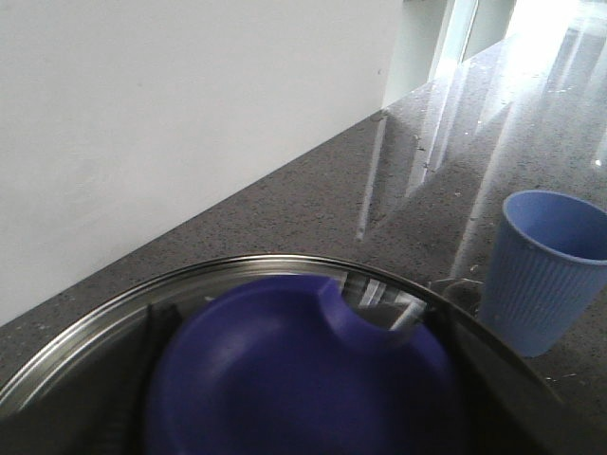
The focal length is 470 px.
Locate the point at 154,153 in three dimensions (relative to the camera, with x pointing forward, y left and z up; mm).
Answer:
(379, 121, 45)

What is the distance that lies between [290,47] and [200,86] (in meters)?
0.128

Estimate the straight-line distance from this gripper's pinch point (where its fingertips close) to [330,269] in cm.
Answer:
6.2

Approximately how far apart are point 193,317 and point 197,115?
0.321 meters

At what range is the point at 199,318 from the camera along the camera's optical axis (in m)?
0.108

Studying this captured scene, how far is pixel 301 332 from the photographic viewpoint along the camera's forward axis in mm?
108

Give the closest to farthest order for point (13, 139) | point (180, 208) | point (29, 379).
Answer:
1. point (29, 379)
2. point (13, 139)
3. point (180, 208)

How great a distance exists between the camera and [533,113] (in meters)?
0.781

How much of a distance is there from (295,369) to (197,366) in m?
0.021

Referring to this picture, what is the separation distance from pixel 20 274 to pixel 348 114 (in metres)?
0.453

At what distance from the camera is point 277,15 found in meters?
0.441

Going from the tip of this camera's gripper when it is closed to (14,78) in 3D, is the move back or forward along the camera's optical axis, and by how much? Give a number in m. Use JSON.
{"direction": "forward", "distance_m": 0.151}

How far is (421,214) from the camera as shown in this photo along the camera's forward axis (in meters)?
0.510

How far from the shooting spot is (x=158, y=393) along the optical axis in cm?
9.3

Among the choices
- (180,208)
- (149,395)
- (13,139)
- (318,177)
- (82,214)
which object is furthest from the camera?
(318,177)

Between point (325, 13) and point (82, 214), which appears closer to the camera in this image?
point (82, 214)

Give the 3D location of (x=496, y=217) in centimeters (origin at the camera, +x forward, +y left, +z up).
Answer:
(51.7, -21.1, -1.0)

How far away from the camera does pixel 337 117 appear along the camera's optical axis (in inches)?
24.67

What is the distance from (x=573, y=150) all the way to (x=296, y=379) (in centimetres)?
70.2

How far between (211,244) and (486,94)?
621mm

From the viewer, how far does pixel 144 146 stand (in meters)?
0.368

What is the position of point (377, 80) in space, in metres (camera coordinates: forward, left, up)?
(0.683, -0.108, 0.187)

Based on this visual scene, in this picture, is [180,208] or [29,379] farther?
[180,208]

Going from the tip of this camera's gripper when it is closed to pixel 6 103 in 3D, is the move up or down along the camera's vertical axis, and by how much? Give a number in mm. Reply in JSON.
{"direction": "up", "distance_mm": 93}

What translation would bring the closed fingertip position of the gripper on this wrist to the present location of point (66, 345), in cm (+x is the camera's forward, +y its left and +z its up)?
(1.9, 6.7, -0.6)

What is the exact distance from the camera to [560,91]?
34.72 inches

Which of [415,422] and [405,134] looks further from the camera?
[405,134]
